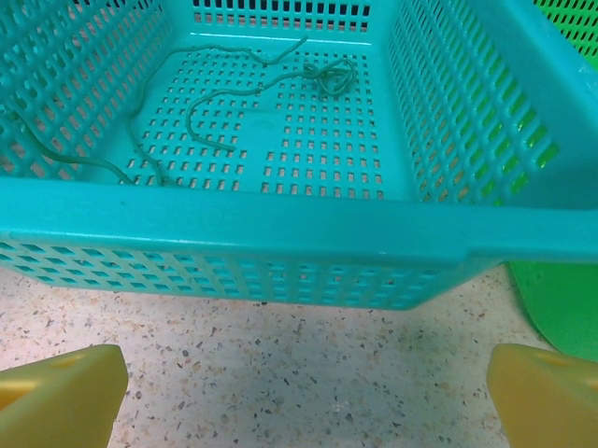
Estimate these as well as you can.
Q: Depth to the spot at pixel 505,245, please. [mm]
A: 78 millimetres
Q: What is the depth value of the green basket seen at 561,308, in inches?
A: 6.1 inches
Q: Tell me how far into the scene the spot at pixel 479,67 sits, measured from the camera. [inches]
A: 6.9 inches
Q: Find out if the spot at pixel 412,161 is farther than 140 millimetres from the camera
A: Yes
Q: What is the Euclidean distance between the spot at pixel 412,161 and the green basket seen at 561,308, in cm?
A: 11.5 centimetres
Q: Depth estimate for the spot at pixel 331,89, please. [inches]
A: 11.9 inches
